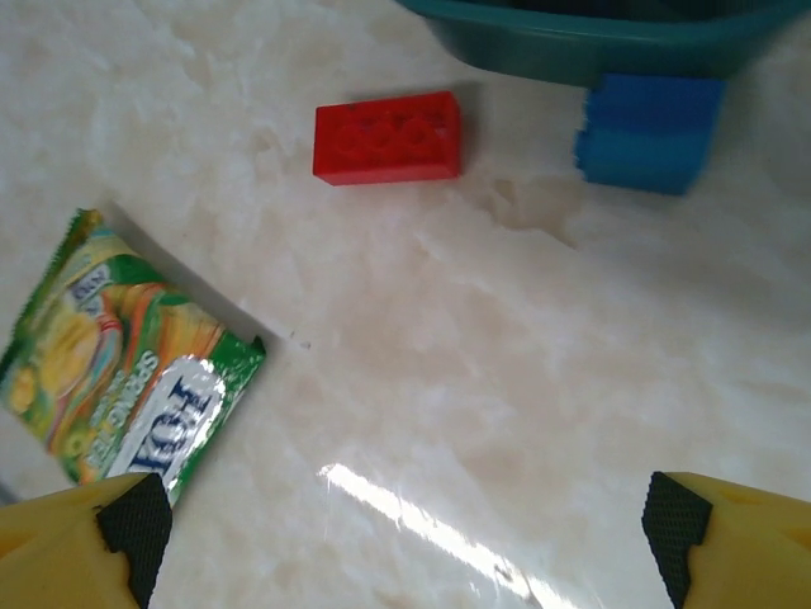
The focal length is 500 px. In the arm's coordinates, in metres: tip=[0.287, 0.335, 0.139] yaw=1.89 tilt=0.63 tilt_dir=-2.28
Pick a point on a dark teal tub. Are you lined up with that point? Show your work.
Dark teal tub: at (697, 38)
Where the gripper would land, going straight down: (513, 414)
Offset right in the image ≈ 0.064 m
Offset up in the image ≈ 0.114 m
Image right, in the arm's axes = (cos(yaw), sin(yaw)) = (cos(1.89), sin(1.89)) = (-0.314, 0.949)
Image up, in the arm's axes = (-sin(yaw), cos(yaw)) = (-0.949, -0.314)
Move = offset right × image right + offset up × image up = 0.064 × (-0.314, 0.949) + 0.114 × (-0.949, -0.314) = (-0.128, 0.025) m
Target = tip + move = (0.287, 0.335) + (-0.128, 0.025) = (0.159, 0.360) m
Length of the move = √((-0.128)² + 0.025²) = 0.130 m
Lined up (within 0.02 m)? 0.130 ≥ 0.02, so no
